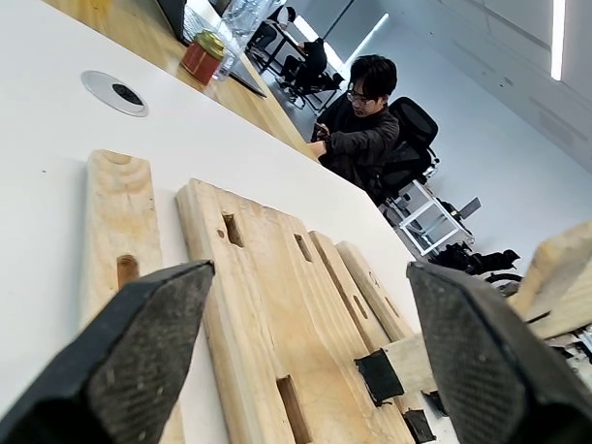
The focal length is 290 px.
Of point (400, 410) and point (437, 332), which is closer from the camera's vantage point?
point (437, 332)

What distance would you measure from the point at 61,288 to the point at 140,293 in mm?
107

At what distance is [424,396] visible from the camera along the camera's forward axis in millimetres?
308

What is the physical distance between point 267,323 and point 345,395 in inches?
2.83

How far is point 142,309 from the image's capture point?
60 mm

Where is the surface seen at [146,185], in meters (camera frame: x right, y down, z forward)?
(-0.098, -0.024, 0.198)

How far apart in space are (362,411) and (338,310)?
0.252ft

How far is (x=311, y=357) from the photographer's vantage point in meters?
0.19

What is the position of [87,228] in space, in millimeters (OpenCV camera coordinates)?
(-108, 4, 156)

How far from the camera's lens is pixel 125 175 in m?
0.19

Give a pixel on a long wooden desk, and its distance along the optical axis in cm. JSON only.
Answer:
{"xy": [102, 10], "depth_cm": 42.5}

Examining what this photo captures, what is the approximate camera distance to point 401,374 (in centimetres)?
20.5

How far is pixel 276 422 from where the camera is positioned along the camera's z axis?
14.1 centimetres

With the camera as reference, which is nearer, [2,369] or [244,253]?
[2,369]

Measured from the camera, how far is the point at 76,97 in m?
0.24

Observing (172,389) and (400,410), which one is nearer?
(172,389)

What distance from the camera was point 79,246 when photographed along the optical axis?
0.16m

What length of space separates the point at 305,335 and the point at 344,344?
0.04 m
